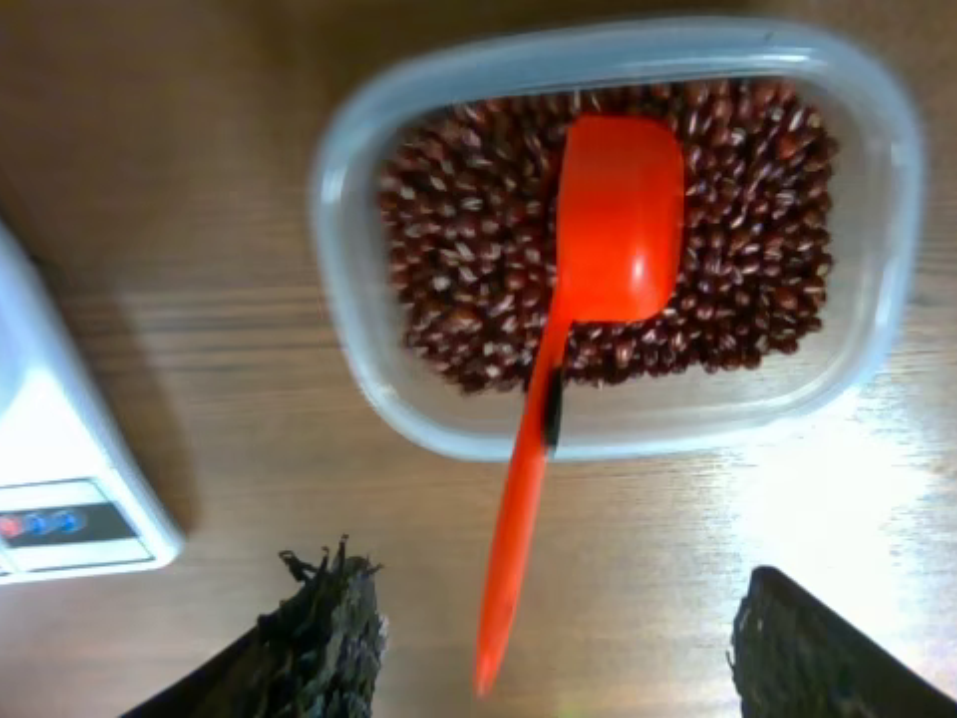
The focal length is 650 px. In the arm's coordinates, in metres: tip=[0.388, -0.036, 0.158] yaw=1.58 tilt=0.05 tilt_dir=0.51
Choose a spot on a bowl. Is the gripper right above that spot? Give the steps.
Bowl: pixel (666, 415)
Spot straight below the gripper: (560, 294)
Error right in the image ≈ 0.034 m
Error up in the image ≈ -0.036 m
Image right, in the arm's axes = (cos(yaw), sin(yaw)) = (cos(1.58), sin(1.58)) = (-0.009, 1.000)
Image up, in the arm's axes = (-sin(yaw), cos(yaw)) = (-1.000, -0.009)
Move = error right · image right + error up · image up = 0.034 · (-0.009, 1.000) + (-0.036) · (-1.000, -0.009) = (0.036, 0.034) m
Target = tip + move = (0.388, -0.036) + (0.036, 0.034) = (0.424, -0.002) m
Distance to move = √(0.036² + 0.034²) = 0.050 m
Lined up (within 0.02 m)? 0.050 ≥ 0.02, so no
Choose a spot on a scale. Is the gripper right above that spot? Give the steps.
Scale: pixel (46, 507)
Spot straight below the gripper: (560, 294)
Error right in the image ≈ -0.227 m
Error up in the image ≈ -0.115 m
Image right, in the arm's axes = (cos(yaw), sin(yaw)) = (cos(1.58), sin(1.58)) = (-0.009, 1.000)
Image up, in the arm's axes = (-sin(yaw), cos(yaw)) = (-1.000, -0.009)
Move = error right · image right + error up · image up = -0.227 · (-0.009, 1.000) + (-0.115) · (-1.000, -0.009) = (0.117, -0.226) m
Target = tip + move = (0.388, -0.036) + (0.117, -0.226) = (0.505, -0.262) m
Distance to move = √(0.117² + (-0.226)²) = 0.254 m
Lined up (within 0.02 m)? 0.254 ≥ 0.02, so no
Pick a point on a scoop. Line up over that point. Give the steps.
Scoop: pixel (619, 226)
Spot straight below the gripper: (560, 294)
Error right in the image ≈ 0.015 m
Error up in the image ≈ 0.028 m
Image right, in the arm's axes = (cos(yaw), sin(yaw)) = (cos(1.58), sin(1.58)) = (-0.009, 1.000)
Image up, in the arm's axes = (-sin(yaw), cos(yaw)) = (-1.000, -0.009)
Move = error right · image right + error up · image up = 0.015 · (-0.009, 1.000) + 0.028 · (-1.000, -0.009) = (-0.028, 0.015) m
Target = tip + move = (0.388, -0.036) + (-0.028, 0.015) = (0.360, -0.021) m
Distance to move = √((-0.028)² + 0.015²) = 0.032 m
Lined up to begin with (within 0.02 m)? 0.032 ≥ 0.02, so no
